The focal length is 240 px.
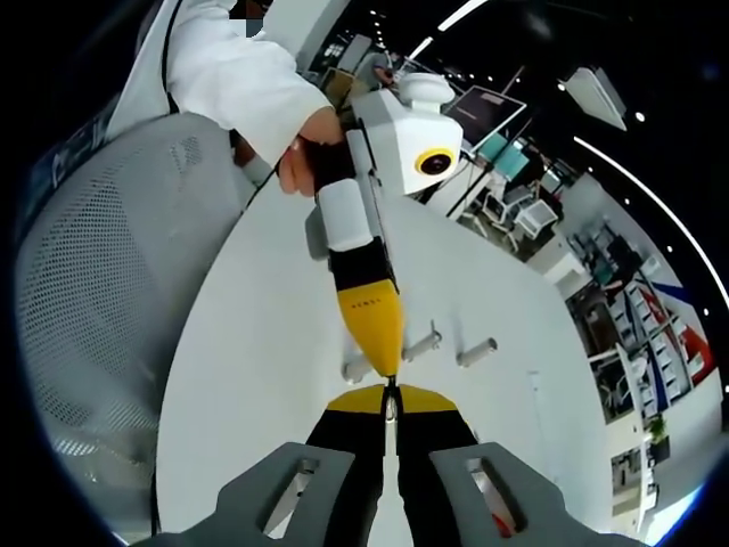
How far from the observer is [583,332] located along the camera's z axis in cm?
347.5

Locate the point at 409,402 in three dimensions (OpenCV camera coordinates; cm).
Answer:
(1.2, 5.1, 9.0)

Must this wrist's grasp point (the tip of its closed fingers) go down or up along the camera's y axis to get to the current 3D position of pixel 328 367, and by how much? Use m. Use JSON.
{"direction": "down", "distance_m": 0.032}

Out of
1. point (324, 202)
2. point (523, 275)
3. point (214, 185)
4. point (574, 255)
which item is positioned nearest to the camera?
point (324, 202)

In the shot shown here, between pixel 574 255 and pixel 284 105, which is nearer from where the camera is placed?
pixel 284 105

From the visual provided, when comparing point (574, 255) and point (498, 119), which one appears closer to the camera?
point (498, 119)

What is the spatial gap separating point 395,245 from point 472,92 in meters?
0.76

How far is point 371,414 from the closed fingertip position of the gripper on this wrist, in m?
0.05

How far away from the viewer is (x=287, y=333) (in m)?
0.24

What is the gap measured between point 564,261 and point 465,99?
312.2cm

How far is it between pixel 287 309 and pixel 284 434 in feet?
0.45

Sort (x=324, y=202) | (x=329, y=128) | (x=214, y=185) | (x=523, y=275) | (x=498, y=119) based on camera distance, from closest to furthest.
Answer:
(x=324, y=202) < (x=329, y=128) < (x=214, y=185) < (x=498, y=119) < (x=523, y=275)

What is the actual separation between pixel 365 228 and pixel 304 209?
310mm

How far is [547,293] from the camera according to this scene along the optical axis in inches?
30.24

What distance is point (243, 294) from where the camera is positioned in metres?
0.24

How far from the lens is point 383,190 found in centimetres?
16.9

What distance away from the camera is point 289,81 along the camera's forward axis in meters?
0.12

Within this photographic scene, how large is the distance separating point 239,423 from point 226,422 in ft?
0.04

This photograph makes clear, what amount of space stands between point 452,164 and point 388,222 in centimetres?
32.3

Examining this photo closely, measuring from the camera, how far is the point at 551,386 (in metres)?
0.42

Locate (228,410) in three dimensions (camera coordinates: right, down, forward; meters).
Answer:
(-0.135, 0.117, 0.159)

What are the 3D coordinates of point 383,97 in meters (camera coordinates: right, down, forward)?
(0.002, -0.113, 0.119)

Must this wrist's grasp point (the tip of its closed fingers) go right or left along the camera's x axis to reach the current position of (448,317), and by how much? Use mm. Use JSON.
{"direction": "right", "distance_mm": 108}

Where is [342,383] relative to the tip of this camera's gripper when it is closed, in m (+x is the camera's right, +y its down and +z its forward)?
(-0.044, 0.048, 0.109)

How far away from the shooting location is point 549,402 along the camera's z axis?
1.264 feet

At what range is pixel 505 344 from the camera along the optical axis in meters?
0.42

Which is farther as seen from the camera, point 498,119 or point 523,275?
point 523,275
